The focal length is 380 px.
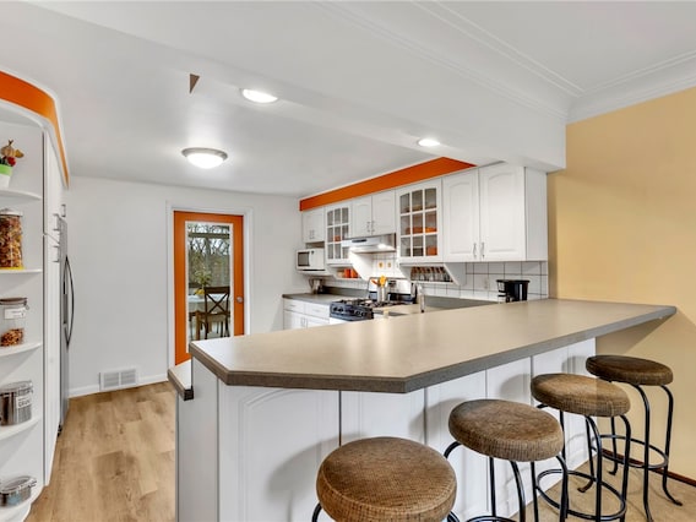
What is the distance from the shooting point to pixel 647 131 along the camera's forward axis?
2331 millimetres

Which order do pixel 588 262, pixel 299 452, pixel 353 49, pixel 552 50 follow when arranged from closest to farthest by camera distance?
pixel 299 452, pixel 353 49, pixel 552 50, pixel 588 262

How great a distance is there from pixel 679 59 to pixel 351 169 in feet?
8.32

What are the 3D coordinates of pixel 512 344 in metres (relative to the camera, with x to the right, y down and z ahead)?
(0.62, 0.31, 1.41)

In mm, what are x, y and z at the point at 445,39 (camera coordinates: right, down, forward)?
(450, -1019, 1745)

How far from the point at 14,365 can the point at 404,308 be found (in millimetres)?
2790

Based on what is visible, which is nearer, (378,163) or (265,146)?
(265,146)

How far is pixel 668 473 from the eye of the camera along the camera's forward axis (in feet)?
7.49

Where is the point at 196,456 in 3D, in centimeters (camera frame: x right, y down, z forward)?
(-56, 72, 141)

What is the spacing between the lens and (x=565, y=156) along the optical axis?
2717mm

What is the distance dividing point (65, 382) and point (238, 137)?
2.56m

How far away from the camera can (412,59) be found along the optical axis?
1.76m

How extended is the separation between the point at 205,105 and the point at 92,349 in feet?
10.1

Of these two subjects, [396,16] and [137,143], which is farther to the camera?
[137,143]

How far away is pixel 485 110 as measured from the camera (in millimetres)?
2090

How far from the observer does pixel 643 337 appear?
239 cm

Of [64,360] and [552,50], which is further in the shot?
[64,360]

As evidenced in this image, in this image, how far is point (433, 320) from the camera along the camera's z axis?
2054 millimetres

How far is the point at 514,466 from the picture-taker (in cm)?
133

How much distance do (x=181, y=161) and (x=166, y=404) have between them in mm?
2271

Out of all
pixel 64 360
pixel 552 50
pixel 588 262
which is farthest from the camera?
pixel 64 360

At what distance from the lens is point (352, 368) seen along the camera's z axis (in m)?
1.12

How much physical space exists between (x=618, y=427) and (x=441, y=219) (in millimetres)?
1958
